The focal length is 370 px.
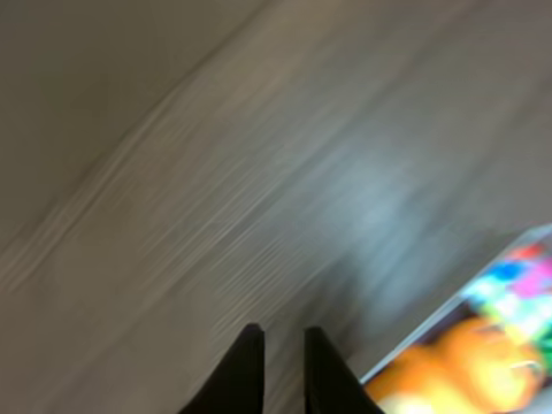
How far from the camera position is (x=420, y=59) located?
0.367 metres

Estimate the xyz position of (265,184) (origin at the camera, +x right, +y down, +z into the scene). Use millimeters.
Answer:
(-11, -22, 371)

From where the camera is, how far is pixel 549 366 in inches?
10.52

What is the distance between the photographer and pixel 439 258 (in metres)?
0.329

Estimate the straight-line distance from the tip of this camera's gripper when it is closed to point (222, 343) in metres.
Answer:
0.275

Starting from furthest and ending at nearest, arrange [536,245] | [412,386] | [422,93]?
1. [422,93]
2. [536,245]
3. [412,386]

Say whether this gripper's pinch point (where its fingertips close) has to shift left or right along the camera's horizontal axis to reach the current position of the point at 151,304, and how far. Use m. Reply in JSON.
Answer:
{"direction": "left", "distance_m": 0.124}

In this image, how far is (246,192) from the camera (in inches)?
14.69

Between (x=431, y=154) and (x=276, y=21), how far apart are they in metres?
0.218

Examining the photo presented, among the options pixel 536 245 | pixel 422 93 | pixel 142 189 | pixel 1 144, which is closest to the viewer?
pixel 536 245

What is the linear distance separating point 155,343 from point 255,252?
0.427ft

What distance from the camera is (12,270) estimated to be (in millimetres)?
402

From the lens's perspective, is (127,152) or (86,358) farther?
(127,152)

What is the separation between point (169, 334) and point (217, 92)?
0.822 feet

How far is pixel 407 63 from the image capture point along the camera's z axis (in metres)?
0.369

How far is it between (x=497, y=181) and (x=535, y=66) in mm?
121

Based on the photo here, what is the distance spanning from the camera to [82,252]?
39.2 centimetres

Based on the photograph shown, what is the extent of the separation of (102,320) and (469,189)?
1.228 ft

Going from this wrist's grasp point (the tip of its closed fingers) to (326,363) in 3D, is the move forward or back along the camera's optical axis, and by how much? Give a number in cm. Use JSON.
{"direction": "back", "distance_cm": 2.3}

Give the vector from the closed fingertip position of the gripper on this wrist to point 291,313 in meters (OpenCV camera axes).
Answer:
(0.013, 0.064, 0.248)

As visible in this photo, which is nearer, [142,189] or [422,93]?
[422,93]

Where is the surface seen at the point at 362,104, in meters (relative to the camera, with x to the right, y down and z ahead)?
(0.086, -0.102, 0.369)

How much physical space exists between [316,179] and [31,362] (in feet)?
1.114

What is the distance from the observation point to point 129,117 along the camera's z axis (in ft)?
1.336

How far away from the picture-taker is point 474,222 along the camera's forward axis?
0.329 metres

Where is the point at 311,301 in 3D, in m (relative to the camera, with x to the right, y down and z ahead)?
(0.032, 0.087, 0.341)

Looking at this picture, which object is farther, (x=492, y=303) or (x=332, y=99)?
(x=332, y=99)
